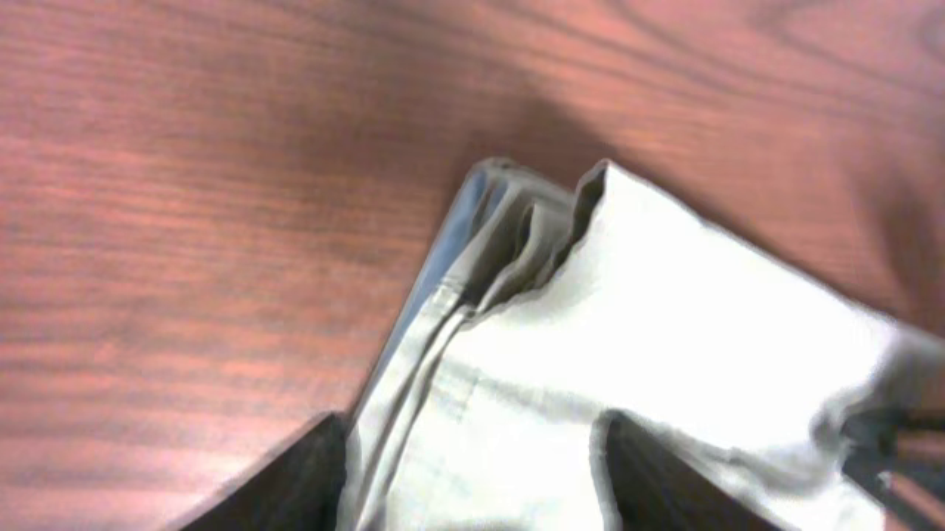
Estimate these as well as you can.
[request] How far should you strafe to line up with the cloth at (674, 331), in cm?
[reply] It's 9.6 centimetres right.
[request] how far do the fingers have to go forward to get to the cloth at (674, 331)
(in cm)
[reply] The cloth at (674, 331): 12.3 centimetres.
